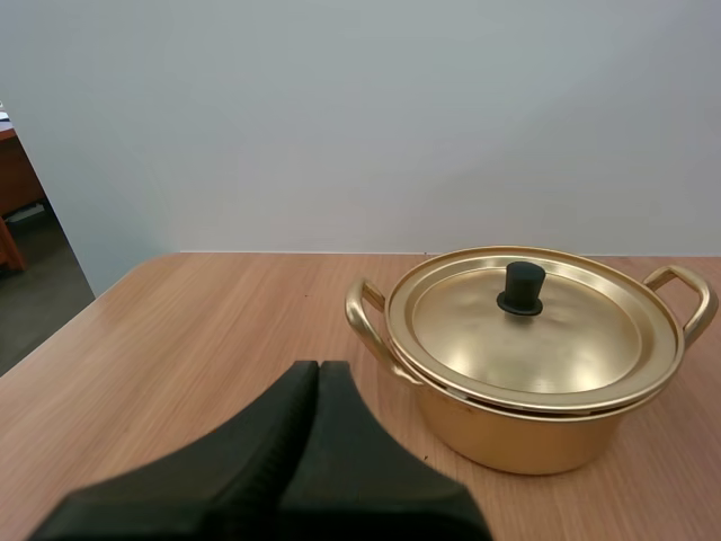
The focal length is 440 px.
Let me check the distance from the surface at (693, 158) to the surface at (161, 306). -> 54.0 cm
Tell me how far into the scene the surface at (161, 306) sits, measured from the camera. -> 44.0 cm
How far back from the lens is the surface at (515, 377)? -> 22.5 cm
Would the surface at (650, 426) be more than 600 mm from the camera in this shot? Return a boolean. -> false
